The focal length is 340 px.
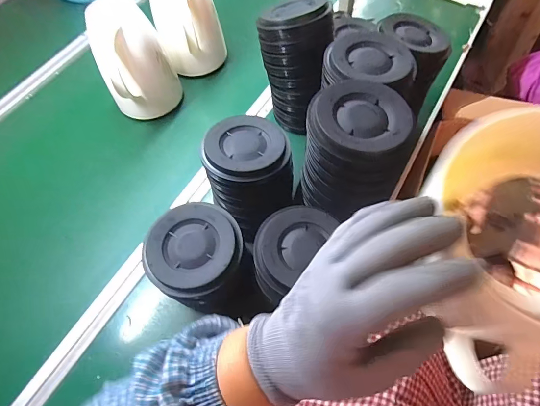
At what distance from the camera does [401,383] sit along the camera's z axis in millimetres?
394

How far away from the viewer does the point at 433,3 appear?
90.2 cm

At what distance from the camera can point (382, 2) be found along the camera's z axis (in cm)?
91.4

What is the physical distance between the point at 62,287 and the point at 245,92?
0.665 m

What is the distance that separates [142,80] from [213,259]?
39.9 centimetres

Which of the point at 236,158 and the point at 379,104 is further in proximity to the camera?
the point at 236,158

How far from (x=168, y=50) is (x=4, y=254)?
54.9 centimetres

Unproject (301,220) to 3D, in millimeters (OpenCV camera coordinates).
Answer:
(45, 25, 460)

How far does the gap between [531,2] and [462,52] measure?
0.745 m

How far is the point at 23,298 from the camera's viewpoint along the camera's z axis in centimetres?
76.4

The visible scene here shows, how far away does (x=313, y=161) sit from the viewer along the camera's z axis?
0.456 metres

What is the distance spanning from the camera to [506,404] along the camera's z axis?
0.410 metres

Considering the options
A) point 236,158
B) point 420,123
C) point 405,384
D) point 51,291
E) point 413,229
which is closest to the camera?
point 413,229

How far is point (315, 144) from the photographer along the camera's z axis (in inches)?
17.17

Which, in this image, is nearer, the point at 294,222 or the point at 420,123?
the point at 294,222

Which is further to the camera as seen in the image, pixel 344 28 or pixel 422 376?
pixel 344 28

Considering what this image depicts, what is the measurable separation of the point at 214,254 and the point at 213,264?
0.016 m

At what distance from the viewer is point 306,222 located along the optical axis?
460 millimetres

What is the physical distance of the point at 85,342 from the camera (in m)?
0.493

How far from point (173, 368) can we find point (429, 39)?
631 mm

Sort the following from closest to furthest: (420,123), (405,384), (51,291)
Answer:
(405,384) < (420,123) < (51,291)

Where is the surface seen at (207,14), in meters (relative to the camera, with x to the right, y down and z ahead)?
(-0.125, -0.377, 0.730)

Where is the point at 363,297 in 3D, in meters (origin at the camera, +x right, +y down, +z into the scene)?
(0.049, 0.049, 0.167)
